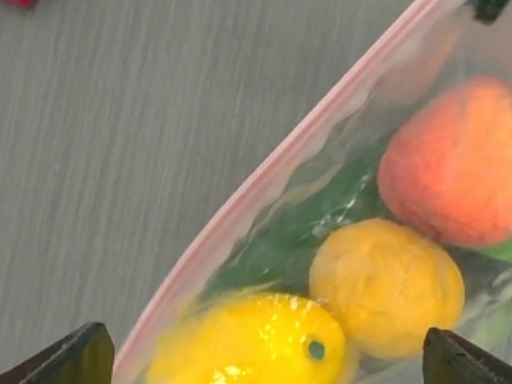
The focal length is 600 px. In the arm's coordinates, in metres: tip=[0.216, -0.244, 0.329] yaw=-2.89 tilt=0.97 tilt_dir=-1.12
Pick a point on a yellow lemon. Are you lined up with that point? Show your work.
Yellow lemon: at (389, 284)
Where the gripper would land if lowered vertically: (333, 325)
Error right in the picture ≈ 0.021 m
Error up in the picture ≈ 0.016 m
Picture right, in the arm's axes = (cos(yaw), sin(yaw)) = (cos(-2.89), sin(-2.89)) = (-0.969, -0.249)
Picture up, in the arm's axes = (-sin(yaw), cos(yaw)) = (0.249, -0.969)
Move = error right × picture right + error up × picture up = 0.021 × (-0.969, -0.249) + 0.016 × (0.249, -0.969) = (-0.016, -0.021) m
New position = tip + move = (0.216, -0.244) + (-0.016, -0.021) = (0.200, -0.265) m
Length of the move = √((-0.016)² + (-0.021)²) = 0.026 m
Lined up (within 0.02 m)? 0.026 ≥ 0.02, so no
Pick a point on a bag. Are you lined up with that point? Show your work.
Bag: at (395, 220)
Where the gripper would land if lowered vertically: (333, 325)
Error right in the picture ≈ 0.022 m
Error up in the picture ≈ 0.043 m
Picture right, in the arm's axes = (cos(yaw), sin(yaw)) = (cos(-2.89), sin(-2.89)) = (-0.969, -0.249)
Picture up, in the arm's axes = (-sin(yaw), cos(yaw)) = (0.249, -0.969)
Move = error right × picture right + error up × picture up = 0.022 × (-0.969, -0.249) + 0.043 × (0.249, -0.969) = (-0.011, -0.047) m
New position = tip + move = (0.216, -0.244) + (-0.011, -0.047) = (0.205, -0.291) m
Length of the move = √((-0.011)² + (-0.047)²) = 0.048 m
Lined up (within 0.02 m)? 0.048 ≥ 0.02, so no
